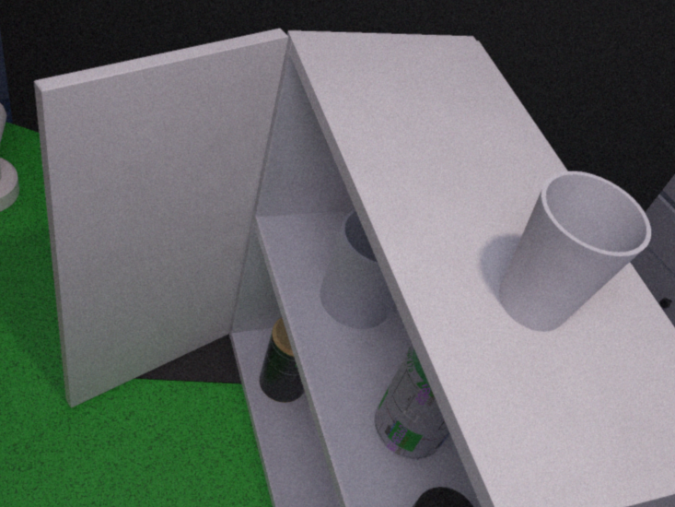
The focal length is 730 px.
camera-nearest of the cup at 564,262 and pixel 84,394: cup at 564,262
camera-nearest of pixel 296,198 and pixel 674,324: pixel 296,198
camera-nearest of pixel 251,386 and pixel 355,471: pixel 355,471
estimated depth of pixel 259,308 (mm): 1011
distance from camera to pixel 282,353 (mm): 900
